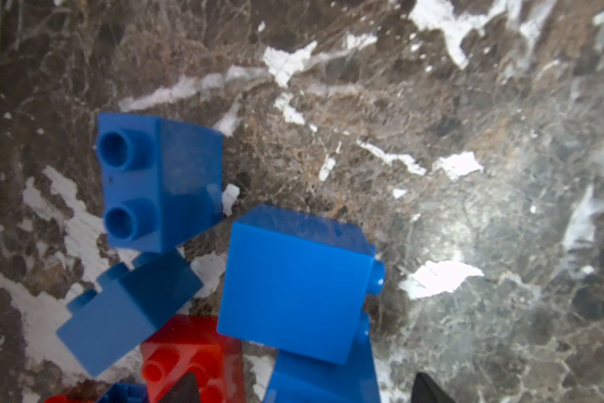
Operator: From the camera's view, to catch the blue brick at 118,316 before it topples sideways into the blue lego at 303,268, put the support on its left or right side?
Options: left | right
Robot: right
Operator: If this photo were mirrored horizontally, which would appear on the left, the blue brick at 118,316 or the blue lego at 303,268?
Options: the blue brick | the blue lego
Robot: the blue lego
